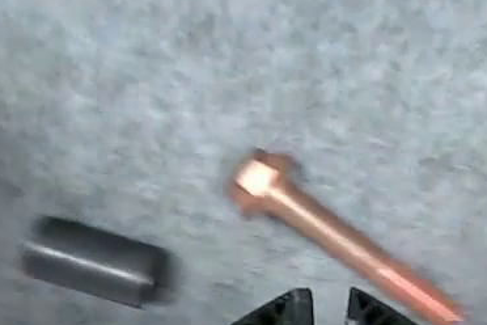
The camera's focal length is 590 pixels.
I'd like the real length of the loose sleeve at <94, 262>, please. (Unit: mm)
41mm
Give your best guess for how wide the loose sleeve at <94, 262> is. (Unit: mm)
17mm
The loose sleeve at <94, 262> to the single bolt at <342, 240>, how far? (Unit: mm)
65mm
